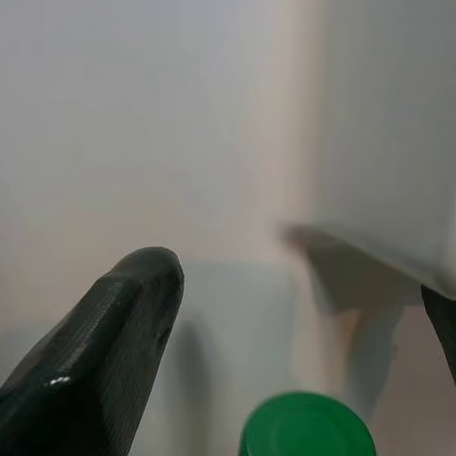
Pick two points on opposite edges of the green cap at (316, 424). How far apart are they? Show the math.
True size ≈ 2.7 cm
Endpoints: (245, 424), (364, 424)
Size in pixels = 364 − 245 = 119 px
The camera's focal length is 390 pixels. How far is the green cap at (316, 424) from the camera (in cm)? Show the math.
Distance = focal length × true size / size in pixels = 390 × 2.7 / 119 = 8.8 cm
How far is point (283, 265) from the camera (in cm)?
13.1
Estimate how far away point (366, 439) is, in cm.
8.8
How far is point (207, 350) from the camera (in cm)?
13.4
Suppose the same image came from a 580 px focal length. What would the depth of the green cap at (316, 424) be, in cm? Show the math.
Distance = focal length × true size / size in pixels = 580 × 2.7 / 119 = 13.2 cm
